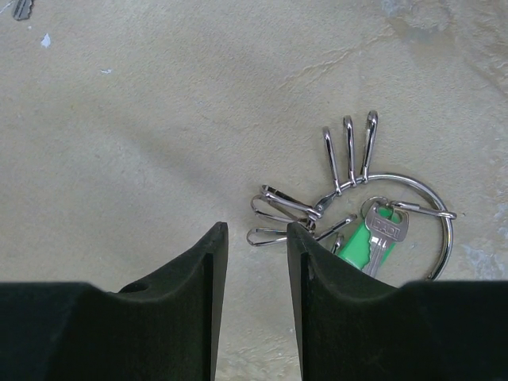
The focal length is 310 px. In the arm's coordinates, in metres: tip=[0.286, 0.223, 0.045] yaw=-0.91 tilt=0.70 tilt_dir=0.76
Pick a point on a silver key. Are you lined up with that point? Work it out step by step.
Silver key: at (386, 232)
Going straight down, the gripper lands at: (262, 210)
Offset right in the picture ≈ 0.070 m
Offset up in the picture ≈ -0.010 m
Picture right, in the arm's axes = (cos(yaw), sin(yaw)) = (cos(-0.91), sin(-0.91)) = (0.614, -0.790)
Picture up, in the arm's axes = (-sin(yaw), cos(yaw)) = (0.790, 0.614)
Move = offset right · picture right + offset up · picture up = 0.070 · (0.614, -0.790) + (-0.010) · (0.790, 0.614) = (0.035, -0.061) m
New position = tip + move = (0.286, 0.223) + (0.035, -0.061) = (0.321, 0.162) m
Length of the move = √(0.035² + (-0.061)²) = 0.070 m
Lined up (within 0.02 m)? 0.070 ≥ 0.02, so no
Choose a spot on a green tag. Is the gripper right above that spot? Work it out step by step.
Green tag: at (355, 253)
Going straight down, the gripper lands at: (262, 210)
Offset right in the picture ≈ 0.052 m
Offset up in the picture ≈ -0.021 m
Picture right, in the arm's axes = (cos(yaw), sin(yaw)) = (cos(-0.91), sin(-0.91)) = (0.614, -0.790)
Picture up, in the arm's axes = (-sin(yaw), cos(yaw)) = (0.790, 0.614)
Move = offset right · picture right + offset up · picture up = 0.052 · (0.614, -0.790) + (-0.021) · (0.790, 0.614) = (0.015, -0.054) m
New position = tip + move = (0.286, 0.223) + (0.015, -0.054) = (0.301, 0.169) m
Length of the move = √(0.015² + (-0.054)²) = 0.056 m
Lined up (within 0.02 m)? 0.056 ≥ 0.02, so no
